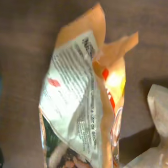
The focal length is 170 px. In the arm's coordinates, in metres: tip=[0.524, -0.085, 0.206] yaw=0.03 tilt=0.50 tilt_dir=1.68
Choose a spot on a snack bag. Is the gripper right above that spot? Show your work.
Snack bag: at (81, 102)
Spot straight below the gripper: (92, 137)
Error right in the image ~ -0.012 m
Error up in the image ~ 0.029 m
Image right, in the arm's axes = (cos(yaw), sin(yaw)) = (cos(0.03), sin(0.03)) = (1.000, 0.030)
Image up, in the arm's axes = (-sin(yaw), cos(yaw)) = (-0.030, 1.000)
Move = error right * image right + error up * image up = -0.012 * (1.000, 0.030) + 0.029 * (-0.030, 1.000) = (-0.013, 0.029) m
New position = tip + move = (0.524, -0.085) + (-0.013, 0.029) = (0.511, -0.056) m
Length of the move = sqrt((-0.013)**2 + 0.029**2) = 0.032 m
Lined up (within 0.02 m)? 0.032 >= 0.02, so no
